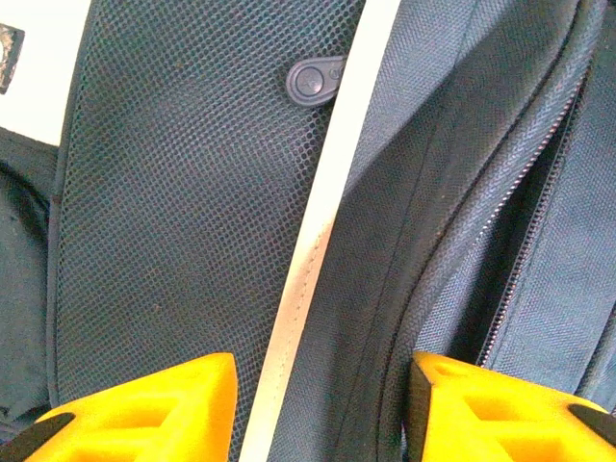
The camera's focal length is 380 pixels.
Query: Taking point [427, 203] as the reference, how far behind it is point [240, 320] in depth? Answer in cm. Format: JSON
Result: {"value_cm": 2.9}
